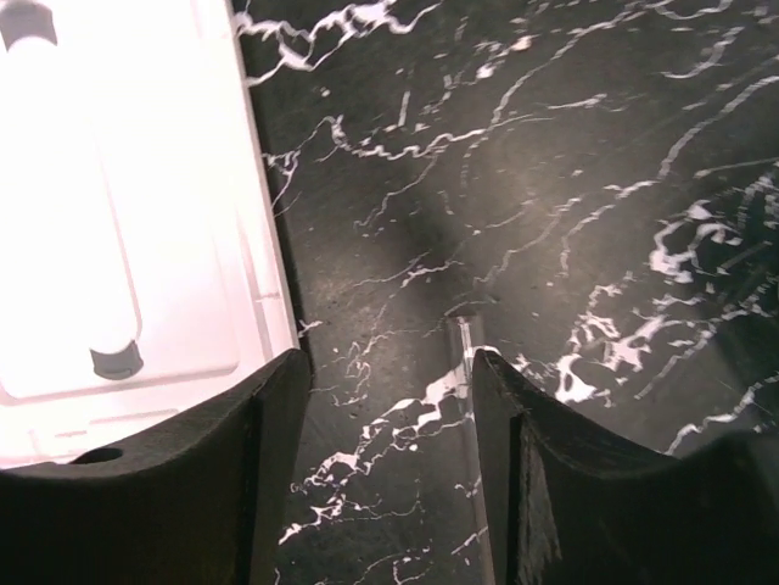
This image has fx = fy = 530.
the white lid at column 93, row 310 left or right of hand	left
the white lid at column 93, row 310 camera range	11.7 in
